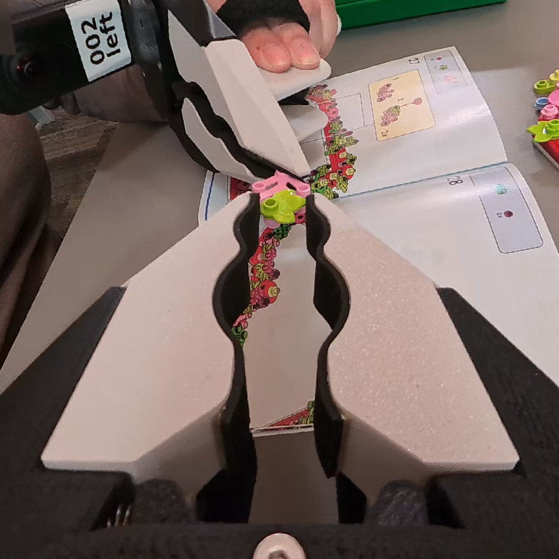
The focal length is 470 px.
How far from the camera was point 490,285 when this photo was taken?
0.628 feet

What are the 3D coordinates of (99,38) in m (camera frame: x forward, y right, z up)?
(0.241, -0.097, 0.131)

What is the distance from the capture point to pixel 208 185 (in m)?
0.291

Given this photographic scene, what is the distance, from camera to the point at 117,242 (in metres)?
0.293

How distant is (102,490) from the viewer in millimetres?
64

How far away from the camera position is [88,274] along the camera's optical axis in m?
0.283

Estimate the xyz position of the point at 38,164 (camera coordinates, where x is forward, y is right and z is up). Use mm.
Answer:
(358, -187, 91)

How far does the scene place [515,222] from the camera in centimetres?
20.1

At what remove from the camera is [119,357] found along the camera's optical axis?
0.082 m

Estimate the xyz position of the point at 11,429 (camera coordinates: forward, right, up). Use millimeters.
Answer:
(71, -39, -21)

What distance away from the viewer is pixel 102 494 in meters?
0.064

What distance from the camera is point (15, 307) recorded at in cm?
33.9
